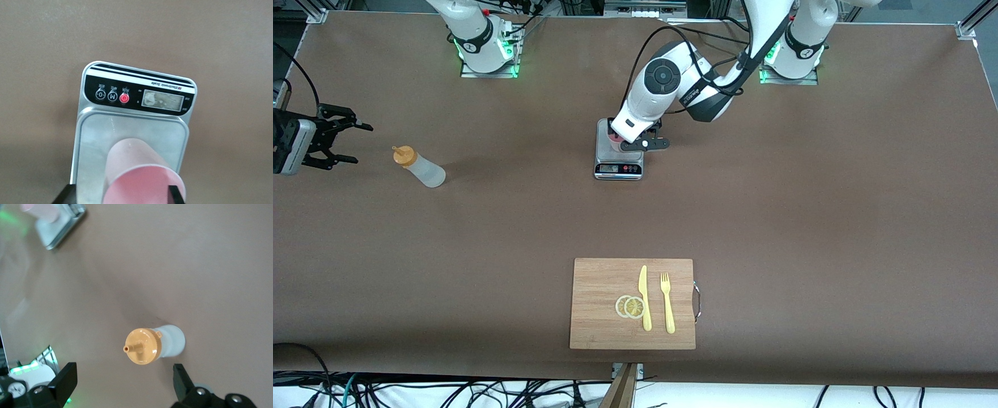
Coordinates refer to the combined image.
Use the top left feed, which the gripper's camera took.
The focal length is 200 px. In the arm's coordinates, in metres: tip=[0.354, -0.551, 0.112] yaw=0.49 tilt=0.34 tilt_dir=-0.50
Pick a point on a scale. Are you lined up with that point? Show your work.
Scale: pixel (131, 127)
Where the gripper would land: (114, 154)
Error right in the image ≈ 0.025 m
Error up in the image ≈ 0.019 m
Image right, in the arm's axes = (cos(yaw), sin(yaw)) = (cos(0.49), sin(0.49)) = (0.882, 0.471)
Image up, in the arm's axes = (-sin(yaw), cos(yaw)) = (-0.471, 0.882)
Move = error right * image right + error up * image up = 0.025 * (0.882, 0.471) + 0.019 * (-0.471, 0.882) = (0.013, 0.029) m
Goal = tip + move = (0.354, -0.551) + (0.013, 0.029) = (0.367, -0.522) m
Length of the move = sqrt(0.013^2 + 0.029^2) = 0.032 m
Lined up (within 0.02 m)? 0.032 >= 0.02, so no
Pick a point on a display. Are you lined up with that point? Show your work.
Display: pixel (160, 99)
Where the gripper would land: (114, 154)
Error right in the image ≈ 0.066 m
Error up in the image ≈ 0.050 m
Image right, in the arm's axes = (cos(yaw), sin(yaw)) = (cos(0.49), sin(0.49)) = (0.882, 0.471)
Image up, in the arm's axes = (-sin(yaw), cos(yaw)) = (-0.471, 0.882)
Move = error right * image right + error up * image up = 0.066 * (0.882, 0.471) + 0.050 * (-0.471, 0.882) = (0.035, 0.075) m
Goal = tip + move = (0.354, -0.551) + (0.035, 0.075) = (0.389, -0.476) m
Length of the move = sqrt(0.035^2 + 0.075^2) = 0.083 m
Lined up (within 0.02 m)? 0.083 >= 0.02, so no
